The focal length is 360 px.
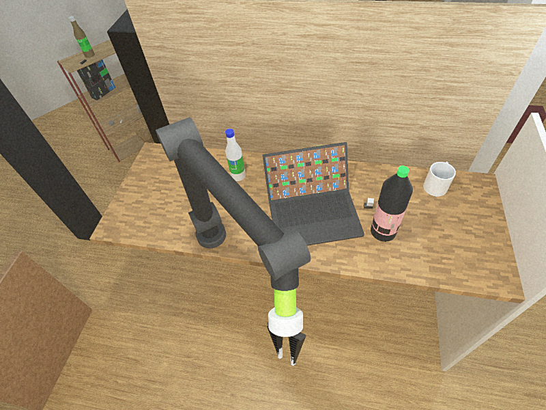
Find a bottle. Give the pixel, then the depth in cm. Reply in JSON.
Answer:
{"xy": [392, 205], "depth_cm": 107.8}

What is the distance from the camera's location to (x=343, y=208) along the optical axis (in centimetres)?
131.4

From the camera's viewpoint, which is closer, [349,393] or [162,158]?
[162,158]

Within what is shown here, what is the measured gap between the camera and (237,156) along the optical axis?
1.342m

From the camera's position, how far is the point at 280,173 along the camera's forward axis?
51.45 inches

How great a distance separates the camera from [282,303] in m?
0.771

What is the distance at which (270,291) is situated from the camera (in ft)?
6.632

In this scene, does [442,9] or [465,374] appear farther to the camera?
[465,374]

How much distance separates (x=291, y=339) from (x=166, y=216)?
758 millimetres

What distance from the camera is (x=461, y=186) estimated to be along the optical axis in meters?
1.359

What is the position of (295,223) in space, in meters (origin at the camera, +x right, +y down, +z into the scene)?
(0.079, 0.067, 1.285)

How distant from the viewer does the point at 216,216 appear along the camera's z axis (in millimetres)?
1171

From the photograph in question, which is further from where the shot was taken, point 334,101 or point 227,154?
point 334,101

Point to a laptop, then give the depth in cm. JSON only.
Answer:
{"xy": [312, 193], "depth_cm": 135.3}

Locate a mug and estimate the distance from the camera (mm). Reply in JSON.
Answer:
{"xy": [436, 183], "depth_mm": 1290}

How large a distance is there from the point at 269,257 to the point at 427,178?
848mm

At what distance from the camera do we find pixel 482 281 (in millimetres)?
1127

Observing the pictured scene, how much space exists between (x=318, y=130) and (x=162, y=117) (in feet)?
3.323

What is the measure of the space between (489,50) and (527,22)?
127 mm

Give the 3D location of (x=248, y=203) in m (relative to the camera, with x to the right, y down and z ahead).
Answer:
(-0.054, -0.004, 0.781)
